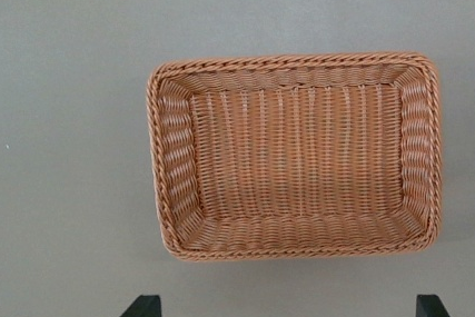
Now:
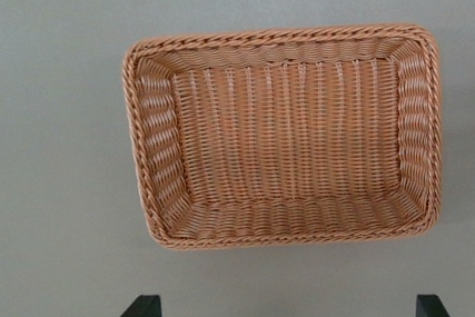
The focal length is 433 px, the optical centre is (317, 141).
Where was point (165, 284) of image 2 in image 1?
[175, 295]
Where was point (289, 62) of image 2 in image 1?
[300, 86]
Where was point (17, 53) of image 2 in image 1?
[48, 74]
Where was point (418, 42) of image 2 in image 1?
[420, 69]
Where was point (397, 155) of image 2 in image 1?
[400, 174]
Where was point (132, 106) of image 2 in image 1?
[154, 123]
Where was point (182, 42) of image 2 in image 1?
[203, 65]
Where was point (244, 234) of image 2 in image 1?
[253, 247]
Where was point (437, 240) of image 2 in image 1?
[439, 258]
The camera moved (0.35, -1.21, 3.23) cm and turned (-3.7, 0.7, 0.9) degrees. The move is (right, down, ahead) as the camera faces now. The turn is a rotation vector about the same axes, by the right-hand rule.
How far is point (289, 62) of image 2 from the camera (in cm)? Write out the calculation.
In image 1: (300, 86)
Lens distortion: small
With the camera's turn undone = (300, 86) rotated by (3.7, -0.7, -0.9) degrees = (293, 58)
Shift in x = 293 − 289 = 4 px, too small to triangulate
Depth by eye ≈ 51.6 cm
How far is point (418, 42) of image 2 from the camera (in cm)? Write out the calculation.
In image 1: (420, 69)
Lens distortion: small
With the camera's turn undone = (420, 69) rotated by (3.7, -0.7, -0.9) degrees = (414, 39)
Shift in x = 414 − 418 = -4 px, too small to triangulate
Depth by eye ≈ 46.8 cm
